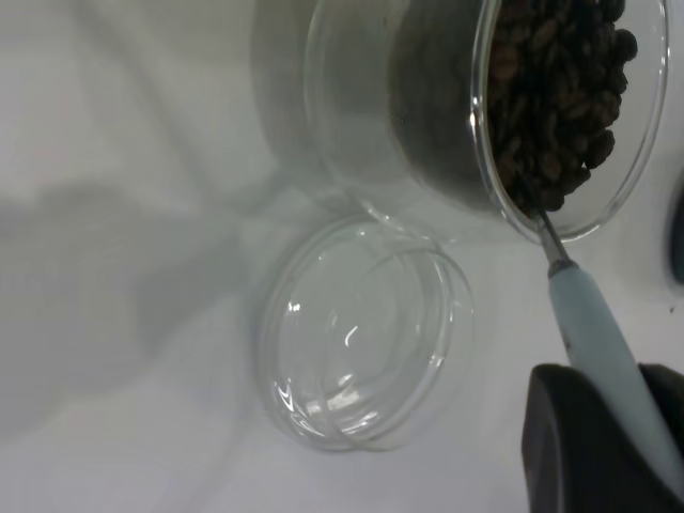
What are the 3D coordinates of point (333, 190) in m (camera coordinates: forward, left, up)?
(0.229, 0.005, 0.026)

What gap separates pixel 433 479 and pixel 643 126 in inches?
6.95

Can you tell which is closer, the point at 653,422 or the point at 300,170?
the point at 653,422

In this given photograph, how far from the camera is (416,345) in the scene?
0.888 feet

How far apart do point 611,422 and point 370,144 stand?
157mm

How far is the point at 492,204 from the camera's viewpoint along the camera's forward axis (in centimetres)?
16.8

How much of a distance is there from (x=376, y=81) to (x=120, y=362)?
125 millimetres

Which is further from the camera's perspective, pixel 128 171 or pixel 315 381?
pixel 315 381

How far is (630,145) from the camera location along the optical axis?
0.665 feet

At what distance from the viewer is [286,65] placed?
8.21 inches

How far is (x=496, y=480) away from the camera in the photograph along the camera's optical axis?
330 mm

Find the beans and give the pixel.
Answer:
[556, 96]

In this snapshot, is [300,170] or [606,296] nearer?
[300,170]

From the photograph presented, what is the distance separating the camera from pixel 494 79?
167 mm

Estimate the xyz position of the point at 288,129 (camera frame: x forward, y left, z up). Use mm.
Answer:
(213, 20, 44)

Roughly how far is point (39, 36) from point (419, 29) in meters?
0.10

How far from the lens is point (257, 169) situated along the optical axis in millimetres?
208

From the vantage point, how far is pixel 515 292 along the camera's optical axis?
30.8 centimetres
